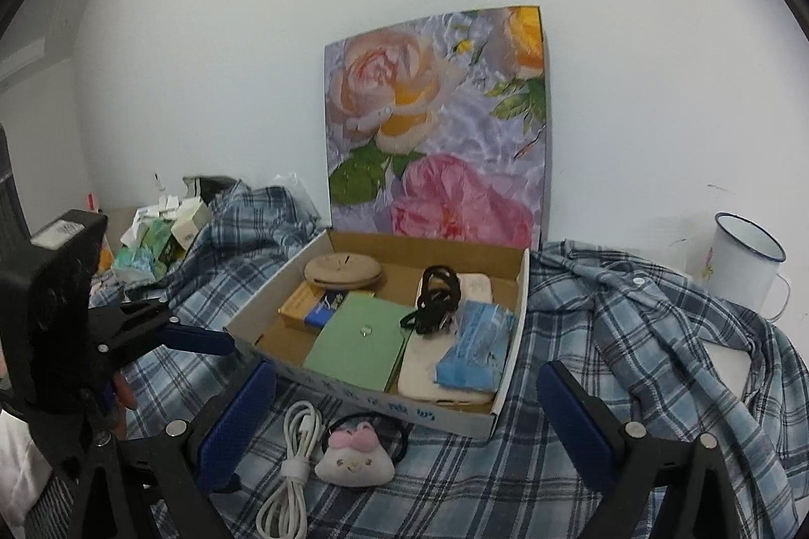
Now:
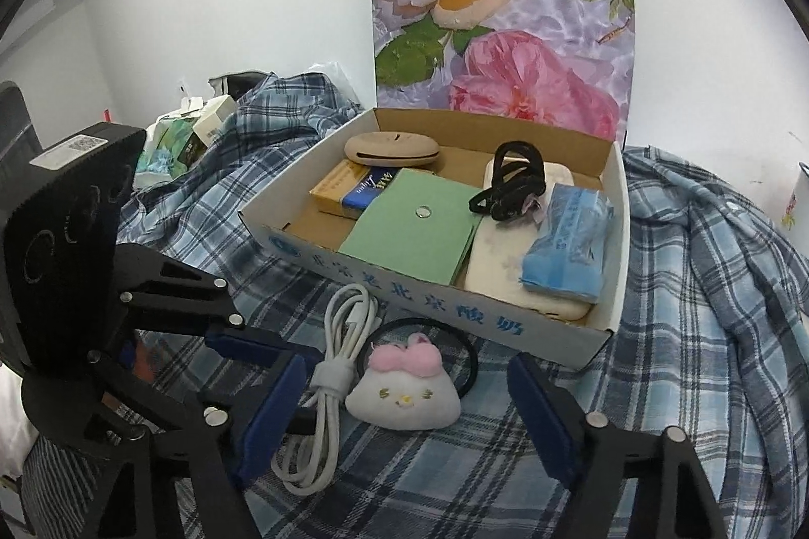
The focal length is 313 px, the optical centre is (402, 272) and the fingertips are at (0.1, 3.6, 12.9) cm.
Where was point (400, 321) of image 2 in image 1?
[350, 416]
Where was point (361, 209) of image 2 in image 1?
[319, 327]
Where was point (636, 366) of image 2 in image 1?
[537, 432]
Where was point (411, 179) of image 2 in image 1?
[357, 302]
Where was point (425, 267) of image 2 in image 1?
[366, 376]
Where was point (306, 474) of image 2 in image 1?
[287, 538]
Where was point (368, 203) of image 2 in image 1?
[324, 322]
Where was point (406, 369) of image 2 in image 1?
[353, 446]
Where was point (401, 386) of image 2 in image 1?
[351, 457]
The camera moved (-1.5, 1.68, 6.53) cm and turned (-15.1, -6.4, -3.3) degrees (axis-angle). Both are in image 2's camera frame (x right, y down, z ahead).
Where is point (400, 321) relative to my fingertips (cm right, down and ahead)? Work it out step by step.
In image 1: (350, 416)
Lens distortion: too large to triangulate
Estimated depth ≈ 16.8 cm
Right of the camera = (x − centre x) × depth ÷ focal length = (400 − 402) × 16.8 ÷ 313 = -0.1 cm
Down from the camera = (y − centre y) × depth ÷ focal length = (321 − 272) × 16.8 ÷ 313 = 2.6 cm
From the fingertips = (right, down, depth) − fingertips = (-0.1, 2.6, 16.8) − (0.1, 3.6, 12.9) = (-0.2, -1.0, 3.9) cm
Would the fingertips close on that exact spot? no
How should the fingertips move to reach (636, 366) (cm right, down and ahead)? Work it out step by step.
In image 1: (537, 432)
Lens distortion: too large to triangulate
Estimated depth ≈ 11.9 cm
Right of the camera ≈ 11.8 cm
Down from the camera ≈ 4.7 cm
From the fingertips = (right, down, depth) − fingertips = (11.8, 4.7, 11.9) − (0.1, 3.6, 12.9) = (11.7, 1.1, -1.0) cm
Would the fingertips close on that exact spot? no
